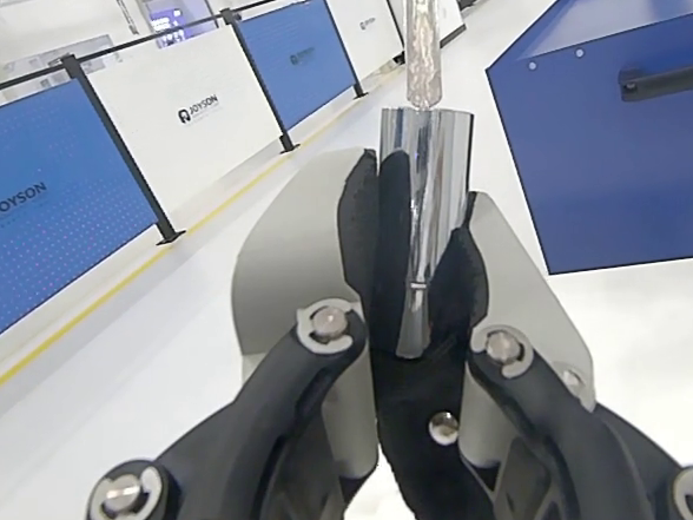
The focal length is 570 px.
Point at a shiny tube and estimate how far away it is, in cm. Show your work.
Location: (434, 142)
Endpoints: (413, 356), (427, 108)
Span in the image = √((427 − 413)² + (356 − 108)²) = 248 px
True span ≈ 4.8 cm
Distance = focal length × true span ÷ span in the image = 570 × 4.8 ÷ 248 = 11.0 cm
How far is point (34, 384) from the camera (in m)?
2.246
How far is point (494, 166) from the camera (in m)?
2.688
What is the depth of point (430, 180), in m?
0.109
